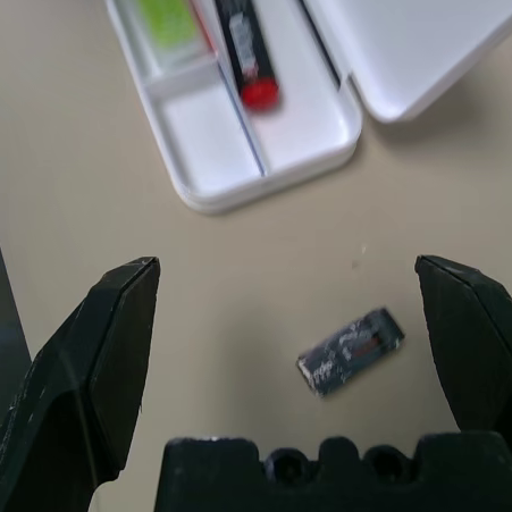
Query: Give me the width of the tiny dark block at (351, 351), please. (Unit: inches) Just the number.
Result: 0.7
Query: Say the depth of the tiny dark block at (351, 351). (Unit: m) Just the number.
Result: 0.177
